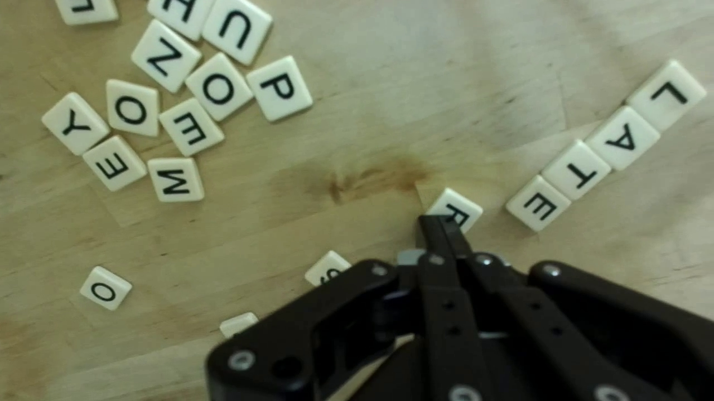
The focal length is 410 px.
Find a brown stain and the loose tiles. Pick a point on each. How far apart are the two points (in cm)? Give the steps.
Brown stain: at (385, 175), depth ≈ 16.6 cm
Loose tiles: at (215, 89), depth ≈ 14.9 cm
Offset across the image ≈ 7.0 cm
Depth offset = 16.6 - 14.9 = 1.7 cm
Total distance = √(offset across the image² + depth offset²) = √(7.0² + 1.7²) = 7.2 cm
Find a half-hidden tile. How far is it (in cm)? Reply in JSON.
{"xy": [323, 267], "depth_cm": 18.4}
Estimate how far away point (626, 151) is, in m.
0.153
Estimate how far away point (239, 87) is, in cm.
14.9
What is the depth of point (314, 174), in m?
0.167
